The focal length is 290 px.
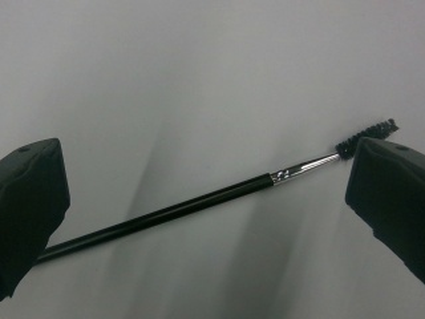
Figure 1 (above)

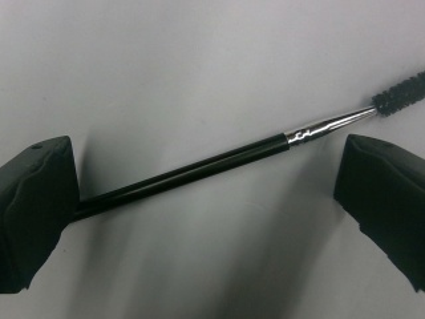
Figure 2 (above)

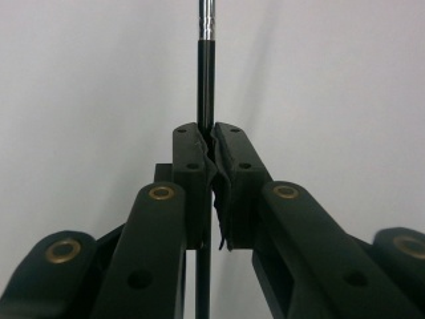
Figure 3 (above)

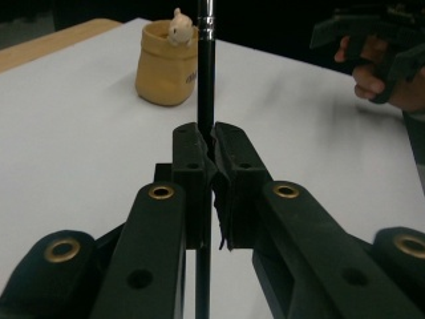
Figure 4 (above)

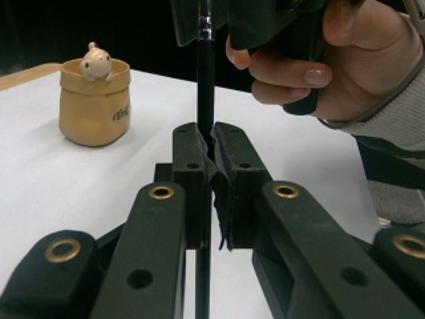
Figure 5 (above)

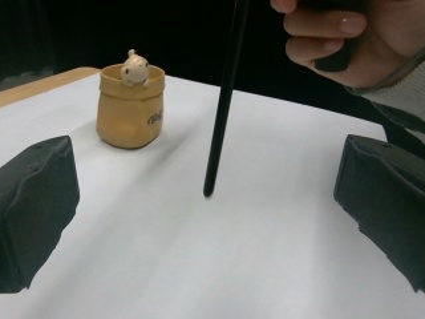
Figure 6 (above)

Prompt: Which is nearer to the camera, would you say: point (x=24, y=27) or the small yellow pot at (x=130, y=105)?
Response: the small yellow pot at (x=130, y=105)

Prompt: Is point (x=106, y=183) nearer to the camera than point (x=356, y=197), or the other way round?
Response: point (x=356, y=197)

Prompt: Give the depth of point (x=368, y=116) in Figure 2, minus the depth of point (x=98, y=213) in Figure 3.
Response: -4.6 cm

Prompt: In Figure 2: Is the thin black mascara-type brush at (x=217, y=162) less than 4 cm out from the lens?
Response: no

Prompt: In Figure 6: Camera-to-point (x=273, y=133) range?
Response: 40.9 cm

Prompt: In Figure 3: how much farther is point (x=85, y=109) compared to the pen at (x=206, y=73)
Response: 6.5 cm

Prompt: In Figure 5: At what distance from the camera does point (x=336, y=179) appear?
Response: 32.8 cm

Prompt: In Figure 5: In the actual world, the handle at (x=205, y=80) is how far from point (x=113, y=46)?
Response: 100.1 cm

